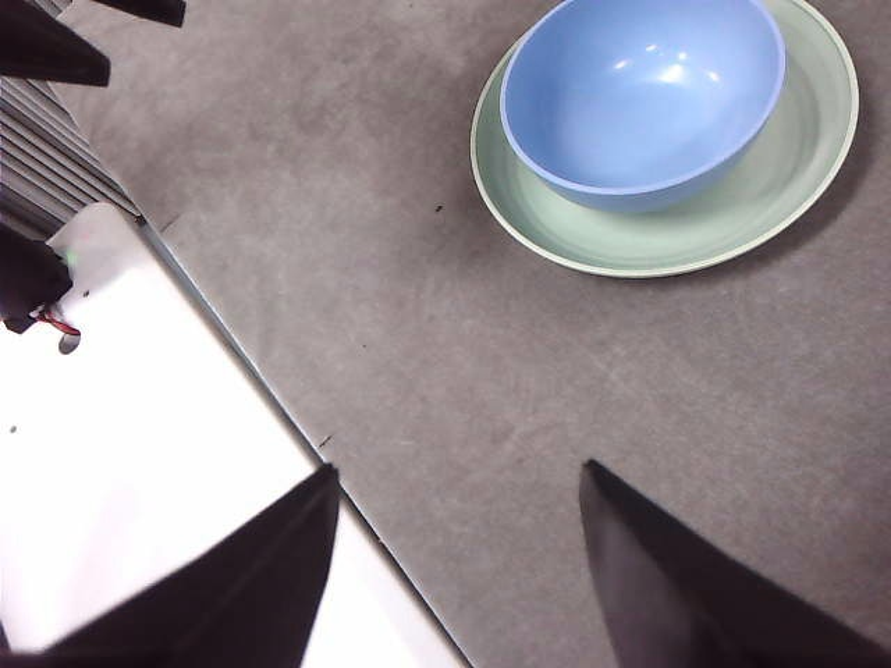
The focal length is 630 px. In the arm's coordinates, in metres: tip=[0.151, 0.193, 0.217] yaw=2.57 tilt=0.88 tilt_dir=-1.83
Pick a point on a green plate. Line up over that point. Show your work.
Green plate: pixel (799, 152)
Where the gripper would land: (604, 573)
Offset right in the image ≈ 0.120 m
Offset up in the image ≈ 0.200 m
Image right, in the arm's axes = (cos(yaw), sin(yaw)) = (cos(2.57), sin(2.57)) = (-0.841, 0.541)
Image up, in the arm's axes = (-sin(yaw), cos(yaw)) = (-0.541, -0.841)
Move = offset right × image right + offset up × image up = 0.120 × (-0.841, 0.541) + 0.200 × (-0.541, -0.841) = (-0.209, -0.103) m
New position = tip + move = (0.151, 0.193) + (-0.209, -0.103) = (-0.058, 0.090) m
Distance to move = √((-0.209)² + (-0.103)²) = 0.233 m
Lined up before the move (within 0.02 m)? 0.233 ≥ 0.02, so no
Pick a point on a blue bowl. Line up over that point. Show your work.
Blue bowl: pixel (635, 100)
Where the gripper would land: (604, 573)
Offset right in the image ≈ 0.045 m
Offset up in the image ≈ 0.252 m
Image right, in the arm's axes = (cos(yaw), sin(yaw)) = (cos(2.57), sin(2.57)) = (-0.841, 0.541)
Image up, in the arm's axes = (-sin(yaw), cos(yaw)) = (-0.541, -0.841)
Move = offset right × image right + offset up × image up = 0.045 × (-0.841, 0.541) + 0.252 × (-0.541, -0.841) = (-0.174, -0.188) m
New position = tip + move = (0.151, 0.193) + (-0.174, -0.188) = (-0.023, 0.005) m
Distance to move = √((-0.174)² + (-0.188)²) = 0.256 m
Lined up before the move (within 0.02 m)? 0.256 ≥ 0.02, so no
